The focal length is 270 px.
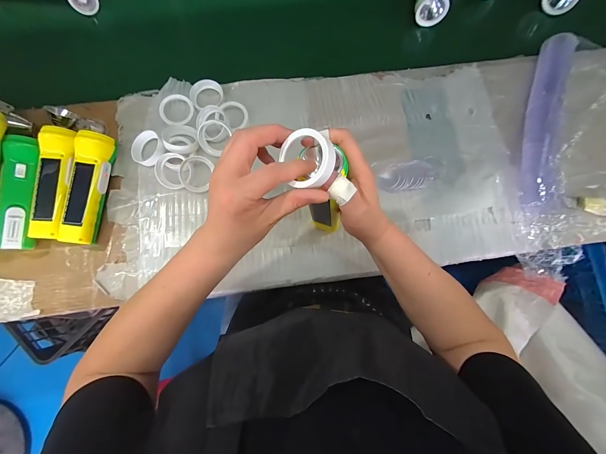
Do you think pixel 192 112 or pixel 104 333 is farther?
pixel 192 112

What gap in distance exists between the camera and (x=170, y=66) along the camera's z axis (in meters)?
0.58

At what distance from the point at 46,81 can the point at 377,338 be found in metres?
0.83

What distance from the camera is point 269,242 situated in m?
0.40

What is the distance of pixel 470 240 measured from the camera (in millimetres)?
409

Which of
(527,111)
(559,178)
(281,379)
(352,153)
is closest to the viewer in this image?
(281,379)

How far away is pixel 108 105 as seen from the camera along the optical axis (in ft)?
1.47

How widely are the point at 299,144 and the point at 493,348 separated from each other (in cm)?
30.7

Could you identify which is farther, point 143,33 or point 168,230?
point 143,33

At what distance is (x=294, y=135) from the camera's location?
242 millimetres

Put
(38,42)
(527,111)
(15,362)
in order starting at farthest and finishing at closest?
(15,362) > (38,42) > (527,111)

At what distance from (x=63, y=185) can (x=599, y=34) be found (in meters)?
1.10

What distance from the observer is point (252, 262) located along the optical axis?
39.5cm

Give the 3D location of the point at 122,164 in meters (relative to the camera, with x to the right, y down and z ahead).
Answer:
(-0.289, -0.100, 0.425)

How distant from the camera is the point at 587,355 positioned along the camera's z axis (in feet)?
1.80

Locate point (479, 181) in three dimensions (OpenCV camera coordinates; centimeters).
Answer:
(28.3, -7.3, 42.5)

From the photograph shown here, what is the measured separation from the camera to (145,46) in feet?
1.83

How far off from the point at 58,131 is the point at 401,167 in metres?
0.52

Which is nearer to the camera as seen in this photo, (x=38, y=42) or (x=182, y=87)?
(x=182, y=87)

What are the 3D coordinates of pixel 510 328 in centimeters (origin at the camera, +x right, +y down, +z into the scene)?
(42.4, 20.7, 54.2)

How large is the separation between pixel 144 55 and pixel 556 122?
0.77 meters

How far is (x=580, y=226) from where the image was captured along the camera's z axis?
41.5cm

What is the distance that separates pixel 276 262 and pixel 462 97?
0.42 m
